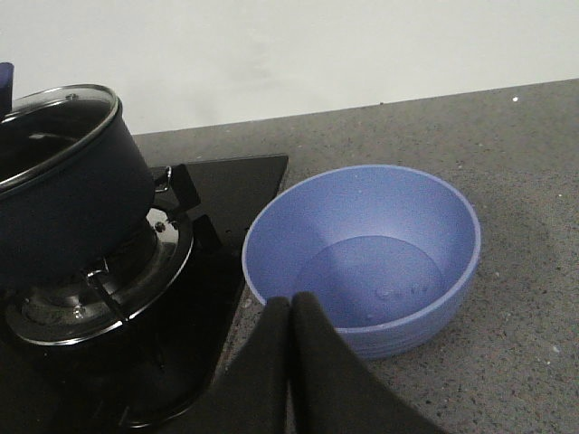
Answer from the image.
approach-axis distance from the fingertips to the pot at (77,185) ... 0.192 m
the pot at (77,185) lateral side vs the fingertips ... left
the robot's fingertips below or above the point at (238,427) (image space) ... above
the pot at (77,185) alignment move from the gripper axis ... left by 0.144 m, then down by 0.021 m
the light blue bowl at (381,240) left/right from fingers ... right by 0.072 m
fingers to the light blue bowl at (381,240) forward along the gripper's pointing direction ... 0.219 m
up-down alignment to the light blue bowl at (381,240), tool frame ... down by 0.076 m
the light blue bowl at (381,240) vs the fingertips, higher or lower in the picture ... higher
